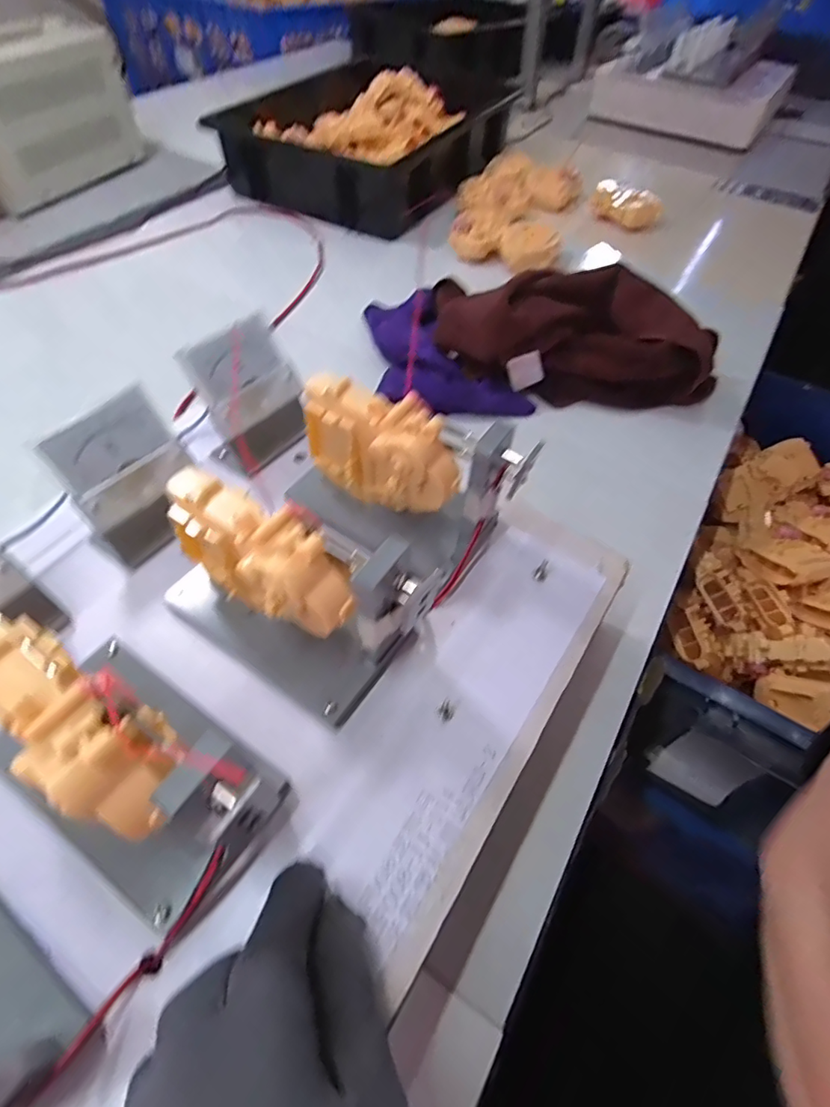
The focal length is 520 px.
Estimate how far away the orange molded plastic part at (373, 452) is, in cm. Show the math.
Edge pixels: (309, 451), (453, 452)
Physical size ≈ 8.1 cm
Apparent size = √((453 − 309)² + (452 − 451)²) = 144 px
Distance from the camera = focal length × physical size / apparent size = 520 × 8.1 / 144 = 29.2 cm
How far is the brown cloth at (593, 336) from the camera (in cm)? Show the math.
Edge pixels: (433, 334), (718, 341)
Physical size ≈ 28.7 cm
Apparent size = √((718 − 433)² + (341 − 334)²) = 285 px
Distance from the camera = focal length × physical size / apparent size = 520 × 28.7 / 285 = 52.4 cm
